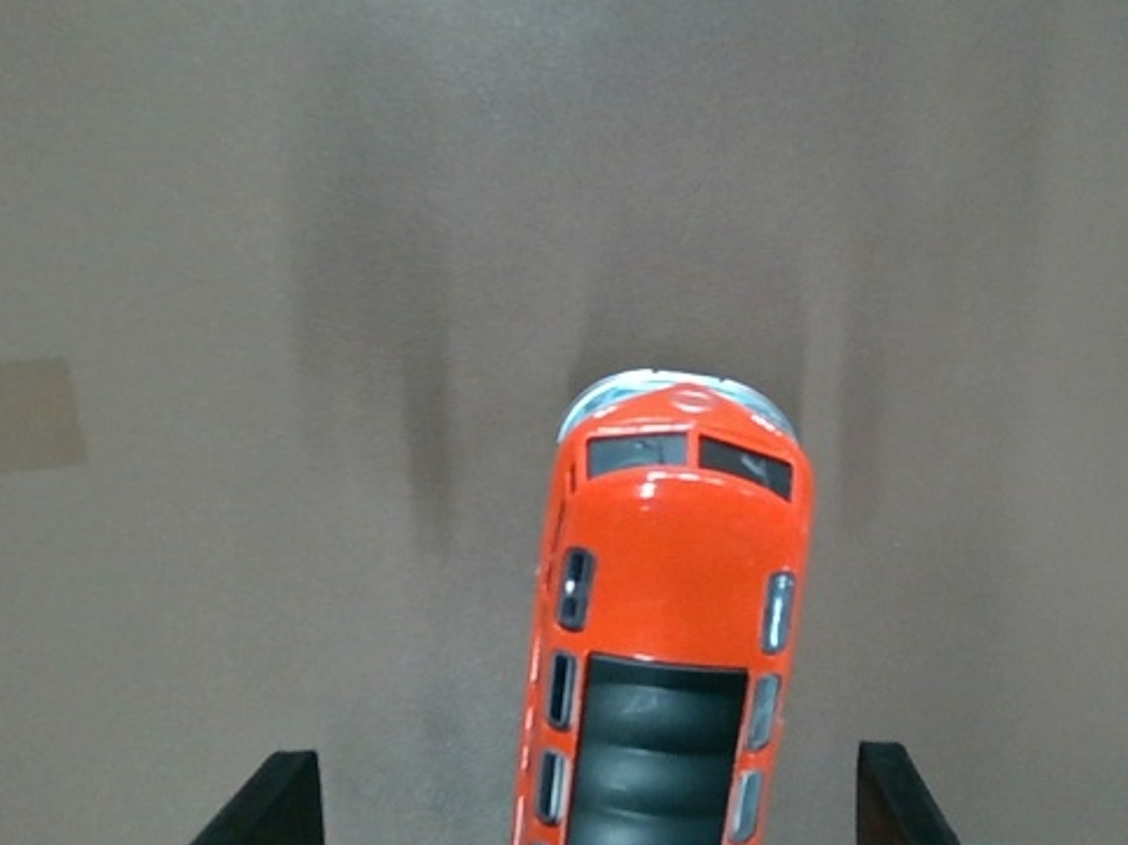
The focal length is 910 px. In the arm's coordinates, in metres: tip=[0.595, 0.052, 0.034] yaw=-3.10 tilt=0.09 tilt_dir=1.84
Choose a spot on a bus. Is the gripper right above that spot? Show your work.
Bus: pixel (657, 703)
Where the gripper would land: (595, 765)
Offset right in the image ≈ 0.011 m
Offset up in the image ≈ 0.017 m
Image right, in the arm's axes = (cos(yaw), sin(yaw)) = (cos(-3.10), sin(-3.10)) = (-0.999, -0.042)
Image up, in the arm's axes = (-sin(yaw), cos(yaw)) = (0.042, -0.999)
Move = offset right · image right + offset up · image up = 0.011 · (-0.999, -0.042) + 0.017 · (0.042, -0.999) = (-0.010, -0.017) m
New position = tip + move = (0.595, 0.052) + (-0.010, -0.017) = (0.585, 0.035) m
Length of the move = √((-0.010)² + (-0.017)²) = 0.01972 m
Lined up (within 0.02 m)? 0.01972 < 0.02, so yes
